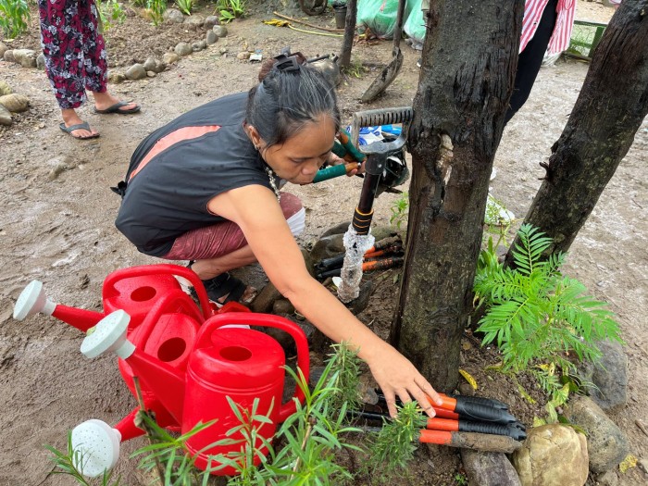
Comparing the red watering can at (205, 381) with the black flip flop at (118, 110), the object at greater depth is the black flip flop.
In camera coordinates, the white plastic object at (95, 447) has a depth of 1.14 metres.
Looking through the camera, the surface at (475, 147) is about 1.34 metres away.
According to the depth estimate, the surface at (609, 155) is 1.60 metres from the camera.
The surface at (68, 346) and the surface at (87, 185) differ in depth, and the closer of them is the surface at (68, 346).
